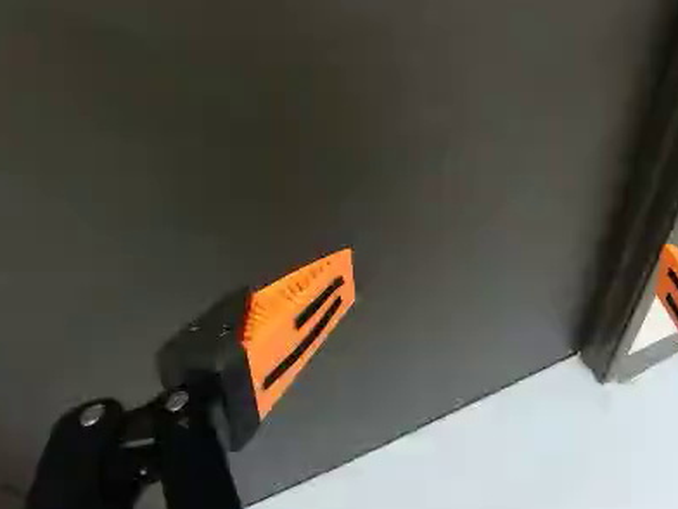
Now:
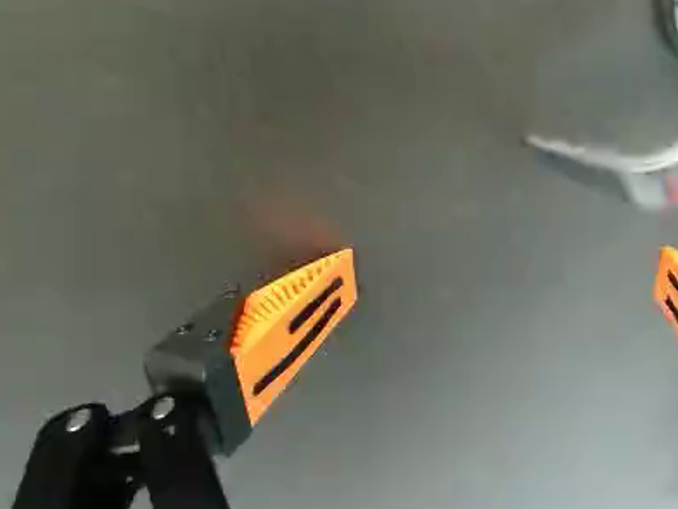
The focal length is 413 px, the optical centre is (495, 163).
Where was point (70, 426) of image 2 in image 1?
on the gripper
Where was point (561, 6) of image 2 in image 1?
out of view
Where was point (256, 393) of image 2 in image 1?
on the gripper
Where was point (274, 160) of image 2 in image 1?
out of view
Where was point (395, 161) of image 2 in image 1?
out of view
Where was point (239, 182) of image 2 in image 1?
out of view
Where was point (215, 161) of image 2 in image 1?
out of view
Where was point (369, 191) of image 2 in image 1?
out of view
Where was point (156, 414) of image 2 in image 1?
on the gripper
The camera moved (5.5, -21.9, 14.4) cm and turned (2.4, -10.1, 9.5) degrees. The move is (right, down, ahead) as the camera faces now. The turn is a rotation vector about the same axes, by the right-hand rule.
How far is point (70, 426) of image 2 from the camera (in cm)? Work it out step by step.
Match in image 1: it moves with the camera, so can't triangulate
Estimated depth ≈ 9.4 cm
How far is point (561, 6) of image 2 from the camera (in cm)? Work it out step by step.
Match in image 1: out of view, so can't triangulate
Estimated depth ≈ 15.1 cm
